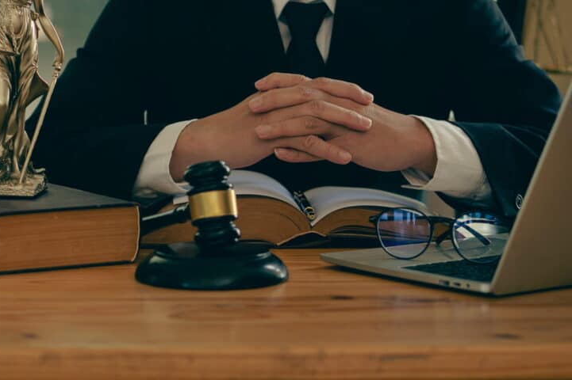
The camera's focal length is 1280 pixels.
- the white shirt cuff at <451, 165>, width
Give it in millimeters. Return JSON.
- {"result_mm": 105}
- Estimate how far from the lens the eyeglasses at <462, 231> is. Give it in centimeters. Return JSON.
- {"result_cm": 112.0}
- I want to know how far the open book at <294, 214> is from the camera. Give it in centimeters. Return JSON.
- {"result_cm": 120.6}
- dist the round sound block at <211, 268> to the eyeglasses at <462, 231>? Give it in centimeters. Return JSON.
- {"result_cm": 25.0}
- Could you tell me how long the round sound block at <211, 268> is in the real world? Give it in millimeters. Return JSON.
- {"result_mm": 120}
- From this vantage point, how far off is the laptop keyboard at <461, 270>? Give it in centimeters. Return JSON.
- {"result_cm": 105.0}
